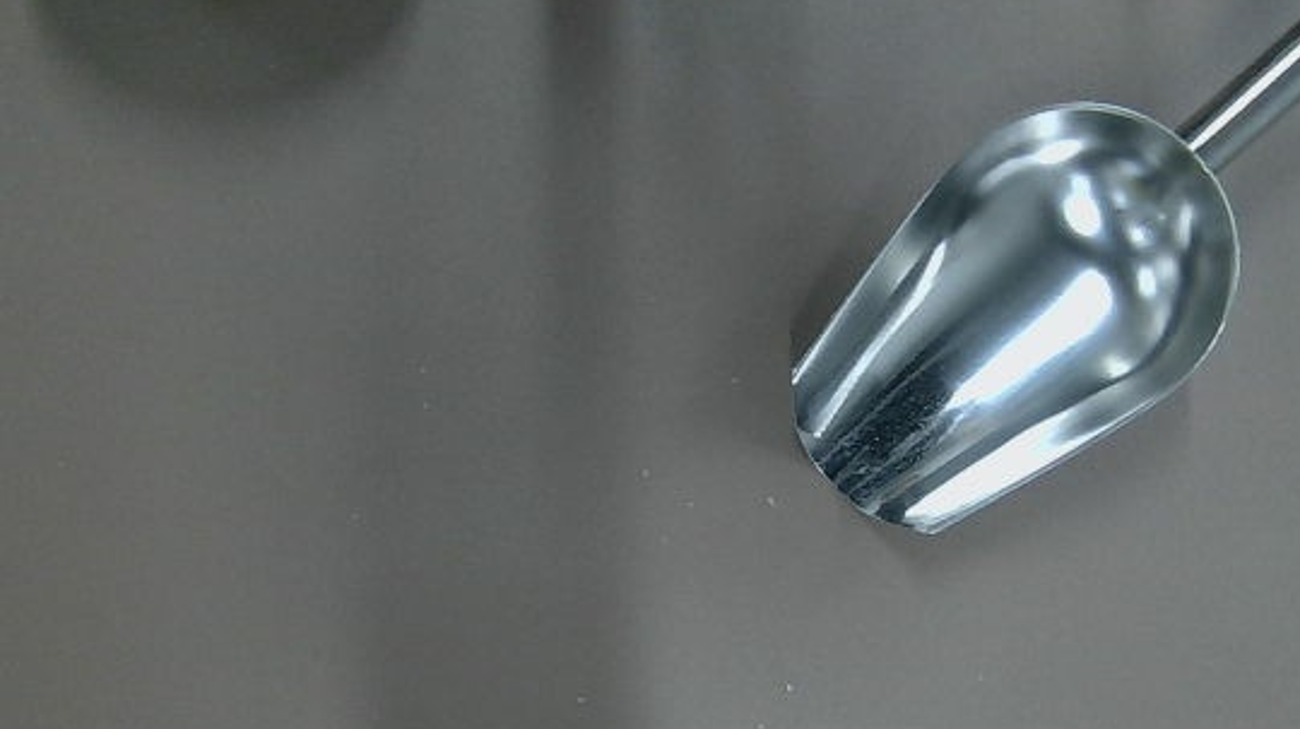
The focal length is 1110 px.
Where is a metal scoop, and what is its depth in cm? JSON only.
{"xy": [1055, 282], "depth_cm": 35.5}
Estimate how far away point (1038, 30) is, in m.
0.38
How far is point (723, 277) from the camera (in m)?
0.38
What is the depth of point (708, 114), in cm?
38.0
